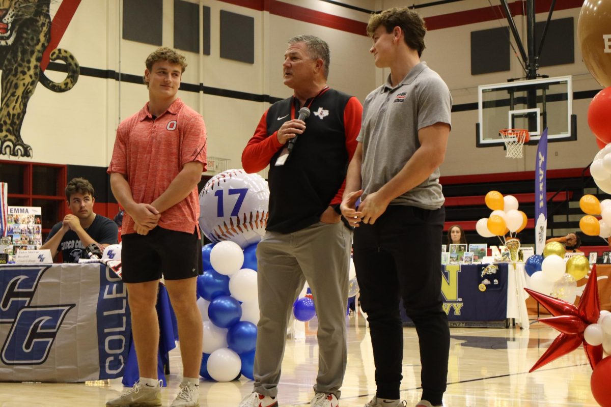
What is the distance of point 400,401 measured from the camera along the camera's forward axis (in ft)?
9.26

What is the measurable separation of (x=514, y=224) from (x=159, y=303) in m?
6.00

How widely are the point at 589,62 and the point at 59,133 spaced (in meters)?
12.1

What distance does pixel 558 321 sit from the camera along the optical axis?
245 centimetres

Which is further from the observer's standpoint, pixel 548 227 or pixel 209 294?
pixel 548 227

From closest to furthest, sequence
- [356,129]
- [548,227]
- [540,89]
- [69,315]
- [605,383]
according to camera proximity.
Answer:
[605,383]
[356,129]
[69,315]
[540,89]
[548,227]

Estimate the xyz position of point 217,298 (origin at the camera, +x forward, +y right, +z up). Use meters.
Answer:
(4.35, -0.54, -0.58)

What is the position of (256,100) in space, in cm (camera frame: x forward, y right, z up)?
(1628, -112, 235)

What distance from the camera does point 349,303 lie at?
31.1 feet

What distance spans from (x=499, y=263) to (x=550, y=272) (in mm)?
962

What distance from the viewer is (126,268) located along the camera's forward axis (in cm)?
324

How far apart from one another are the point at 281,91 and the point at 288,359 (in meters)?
12.1

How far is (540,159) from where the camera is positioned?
9586 mm

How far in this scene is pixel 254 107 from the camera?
16.2 m

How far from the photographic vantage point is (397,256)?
8.71 feet

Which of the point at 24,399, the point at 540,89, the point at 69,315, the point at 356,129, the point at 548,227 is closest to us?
the point at 356,129

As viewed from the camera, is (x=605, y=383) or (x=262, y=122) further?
(x=262, y=122)

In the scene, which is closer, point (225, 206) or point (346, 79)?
point (225, 206)

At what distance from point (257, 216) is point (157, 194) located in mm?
1280

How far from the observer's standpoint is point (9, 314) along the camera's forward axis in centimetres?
425

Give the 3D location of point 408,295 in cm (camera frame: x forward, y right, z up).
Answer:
(264, 38, -34)

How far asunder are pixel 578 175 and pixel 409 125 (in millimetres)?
14362

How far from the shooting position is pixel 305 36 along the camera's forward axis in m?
3.02
